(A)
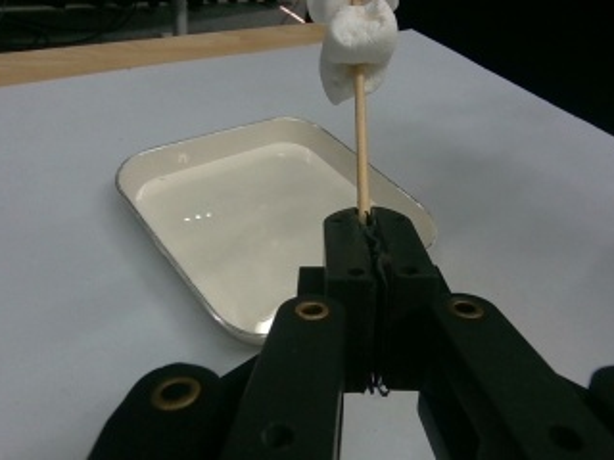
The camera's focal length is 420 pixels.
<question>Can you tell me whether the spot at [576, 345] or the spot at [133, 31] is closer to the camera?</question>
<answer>spot at [576, 345]</answer>
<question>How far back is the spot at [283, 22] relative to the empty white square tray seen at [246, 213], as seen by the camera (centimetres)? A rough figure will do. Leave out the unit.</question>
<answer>196</answer>
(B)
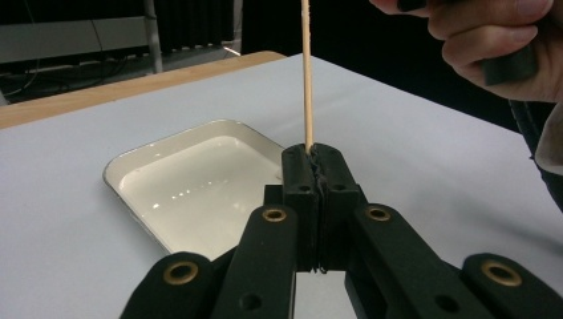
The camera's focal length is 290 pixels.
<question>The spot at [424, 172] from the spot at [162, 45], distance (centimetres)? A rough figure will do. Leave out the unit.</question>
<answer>219</answer>
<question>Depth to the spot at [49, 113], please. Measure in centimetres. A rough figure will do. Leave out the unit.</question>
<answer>36</answer>
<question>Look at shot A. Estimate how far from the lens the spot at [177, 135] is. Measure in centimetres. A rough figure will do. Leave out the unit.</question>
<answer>30</answer>
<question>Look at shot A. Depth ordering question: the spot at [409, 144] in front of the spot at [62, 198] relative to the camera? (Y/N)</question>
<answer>N.</answer>
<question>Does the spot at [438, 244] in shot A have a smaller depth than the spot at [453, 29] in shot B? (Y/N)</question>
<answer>N.</answer>
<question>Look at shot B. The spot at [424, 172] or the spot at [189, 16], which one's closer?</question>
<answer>spot at [424, 172]</answer>
